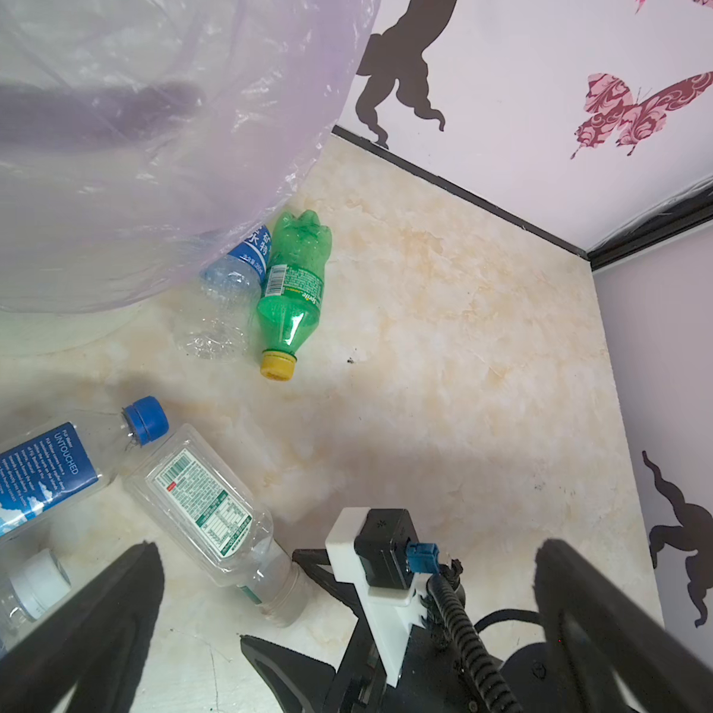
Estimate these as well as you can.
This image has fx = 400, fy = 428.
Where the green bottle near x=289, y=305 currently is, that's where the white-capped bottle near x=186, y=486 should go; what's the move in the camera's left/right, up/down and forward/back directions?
5.9 cm to the right, 12.4 cm up, 8.6 cm forward

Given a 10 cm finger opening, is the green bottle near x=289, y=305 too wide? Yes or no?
no

